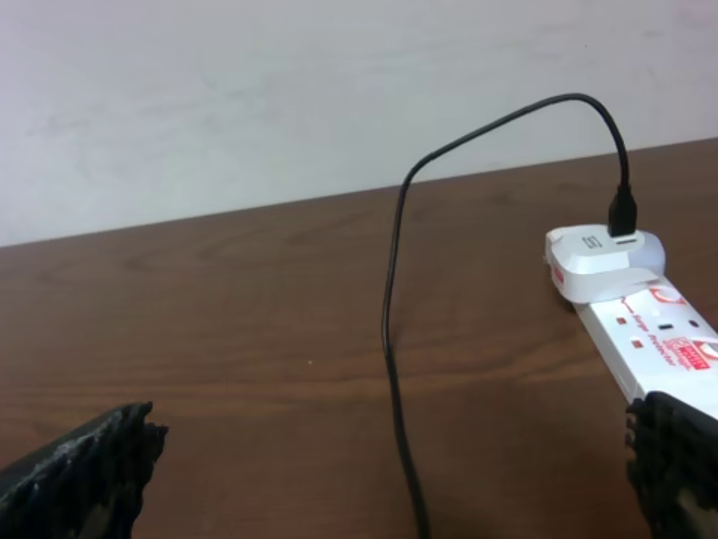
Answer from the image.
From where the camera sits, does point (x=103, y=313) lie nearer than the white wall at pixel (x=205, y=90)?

yes

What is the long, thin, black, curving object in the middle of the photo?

A cable

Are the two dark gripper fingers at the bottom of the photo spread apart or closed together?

Spread apart

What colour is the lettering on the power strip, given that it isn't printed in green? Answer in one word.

Red

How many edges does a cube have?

Twelve edges

